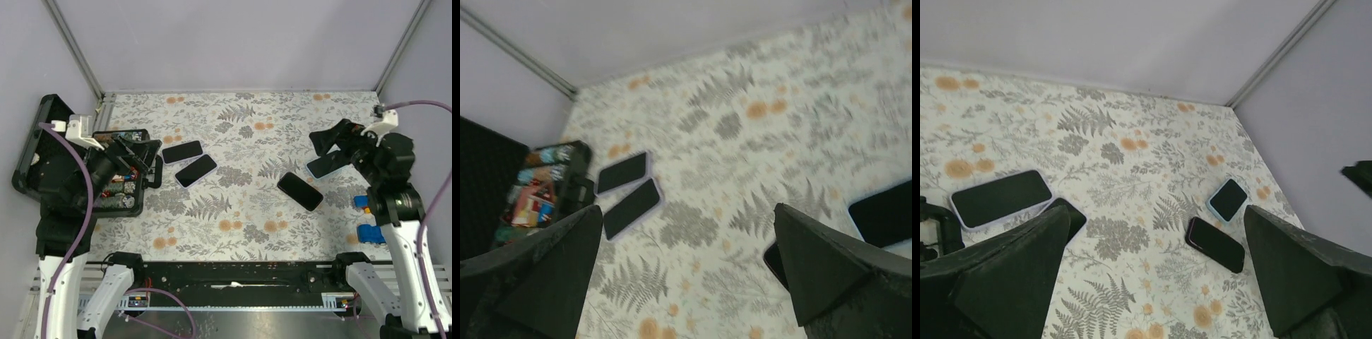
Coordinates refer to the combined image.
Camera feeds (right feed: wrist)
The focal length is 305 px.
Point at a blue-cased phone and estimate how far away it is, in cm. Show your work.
Position in the image: (1227, 199)
Endpoints: (1217, 190), (1237, 209)
Size in the image = sqrt((1237 - 1217)**2 + (209 - 190)**2) = 28 px
Actual size ~ 7.1 cm
Distance from the camera = focal length * actual size / size in the image = 305 * 7.1 / 28 = 77.3 cm
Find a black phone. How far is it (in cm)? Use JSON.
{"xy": [1215, 244], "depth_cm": 68.1}
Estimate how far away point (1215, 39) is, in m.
0.826
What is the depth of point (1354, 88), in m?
0.809
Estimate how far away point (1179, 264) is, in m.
0.615
